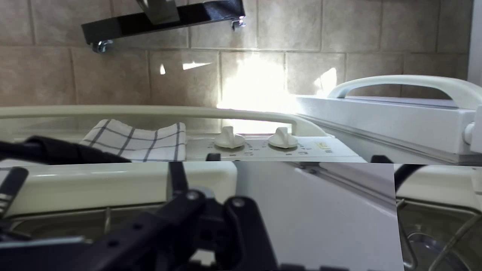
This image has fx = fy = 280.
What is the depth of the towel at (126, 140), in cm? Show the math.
Actual size ≈ 14.1 cm
Opposite edges: (83, 138), (185, 143)
Apparent size = √((185 - 83)² + (143 - 138)²) = 102 px
Distance from the camera = focal length × actual size / apparent size = 280 × 14.1 / 102 = 38.7 cm
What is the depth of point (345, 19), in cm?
130.8
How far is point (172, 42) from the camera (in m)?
1.20
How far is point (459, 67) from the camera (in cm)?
144.8
